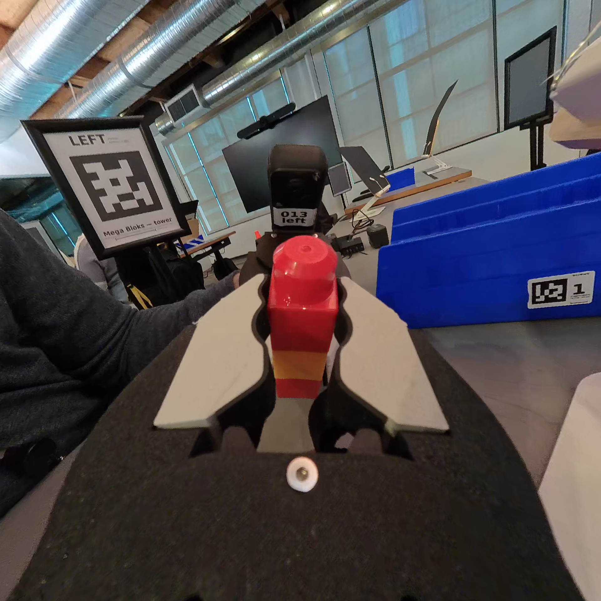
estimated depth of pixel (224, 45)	151in
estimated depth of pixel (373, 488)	2in
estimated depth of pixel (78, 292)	13in
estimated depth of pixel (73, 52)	97in
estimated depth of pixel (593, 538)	4in
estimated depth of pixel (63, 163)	23in
